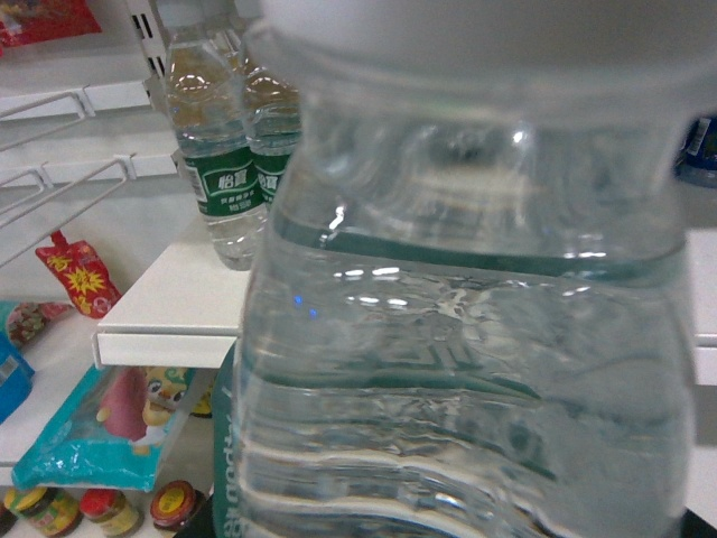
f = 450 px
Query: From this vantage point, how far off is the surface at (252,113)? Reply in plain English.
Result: I'd say 13.2 inches.
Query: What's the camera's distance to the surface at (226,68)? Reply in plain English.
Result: 13.3 inches, roughly.
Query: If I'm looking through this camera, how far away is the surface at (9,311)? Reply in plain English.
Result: Roughly 30.1 inches.
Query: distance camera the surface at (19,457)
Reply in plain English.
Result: I'd estimate 22.8 inches.
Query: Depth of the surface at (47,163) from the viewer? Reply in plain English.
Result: Maybe 26.6 inches.
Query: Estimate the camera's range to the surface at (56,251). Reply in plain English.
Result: Roughly 29.0 inches from the viewpoint.
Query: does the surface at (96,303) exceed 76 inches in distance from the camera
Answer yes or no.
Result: No.
